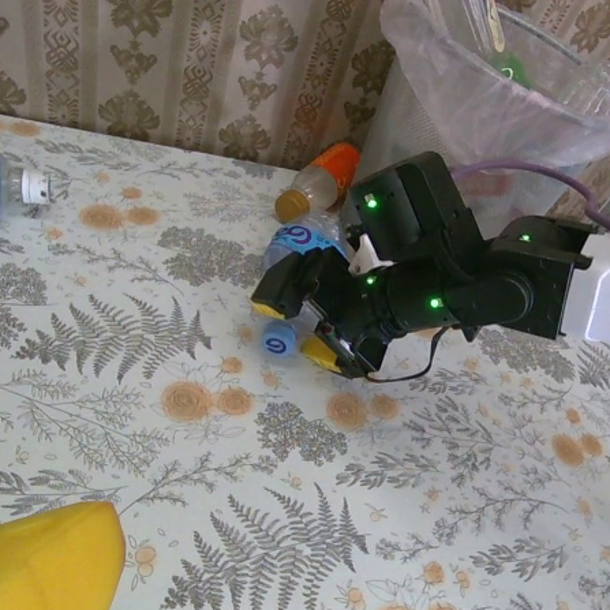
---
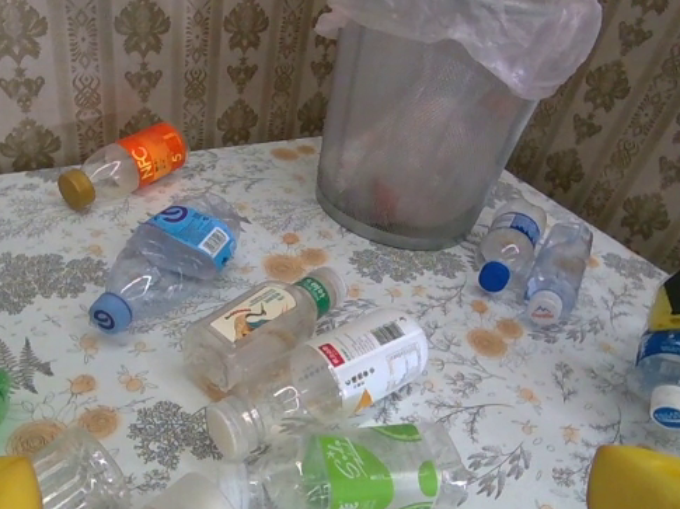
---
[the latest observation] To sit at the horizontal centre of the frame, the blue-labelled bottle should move right.
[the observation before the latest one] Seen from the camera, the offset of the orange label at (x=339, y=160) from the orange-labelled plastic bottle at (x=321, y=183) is 2.1 cm to the right, 3.6 cm up and 2.1 cm forward.
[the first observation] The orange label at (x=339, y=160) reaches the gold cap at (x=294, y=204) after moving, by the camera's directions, 5.0 cm to the left, 6.8 cm down and 5.0 cm back.
